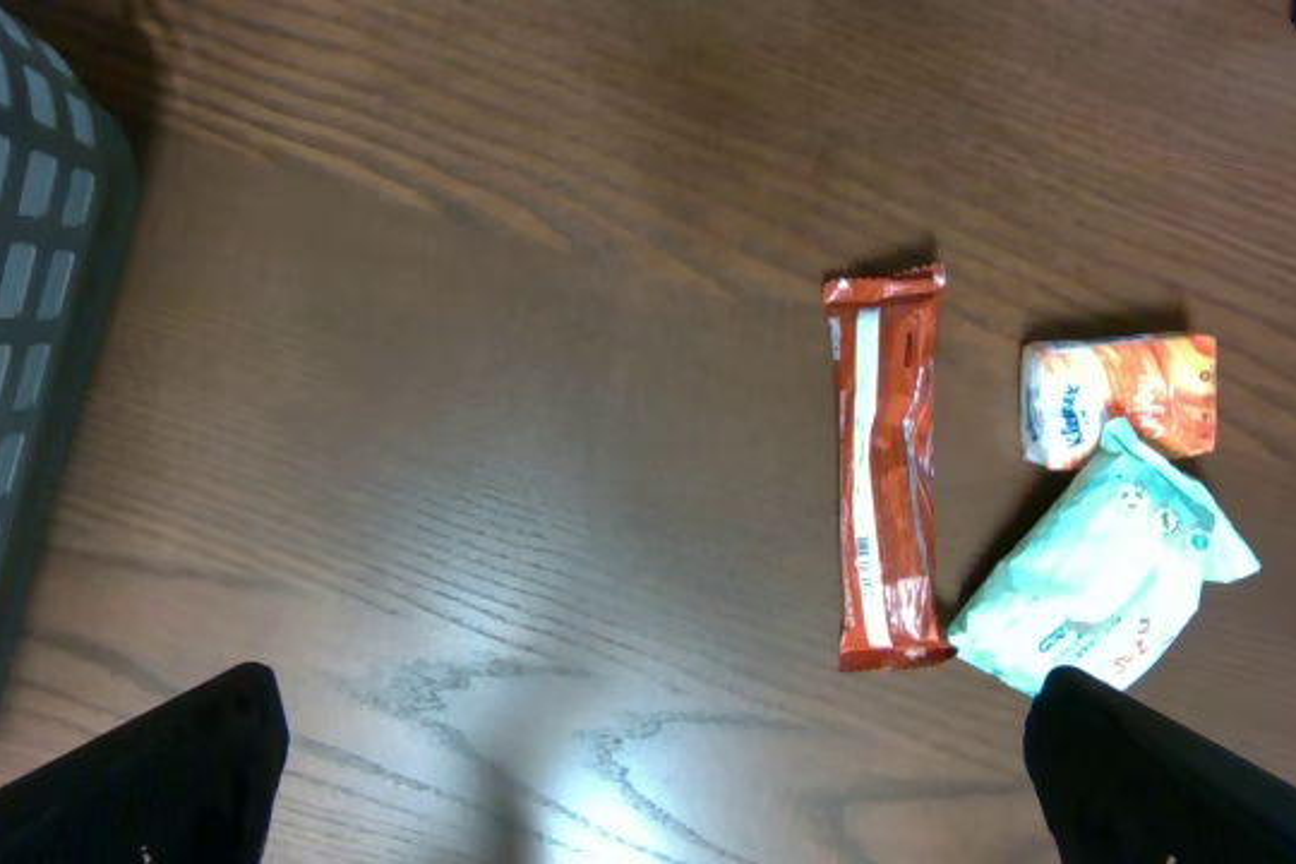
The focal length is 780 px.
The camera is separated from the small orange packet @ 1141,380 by 32.6 centimetres.
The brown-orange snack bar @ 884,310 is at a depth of 33.6 centimetres.
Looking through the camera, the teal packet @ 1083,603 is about 32.7 centimetres away.
